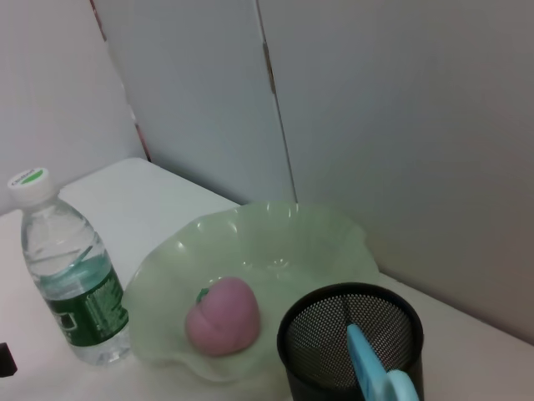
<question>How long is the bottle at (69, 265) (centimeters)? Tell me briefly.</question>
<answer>18.0 centimetres end to end.</answer>
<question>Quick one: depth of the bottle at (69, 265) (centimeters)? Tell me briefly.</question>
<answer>39.5 centimetres.</answer>
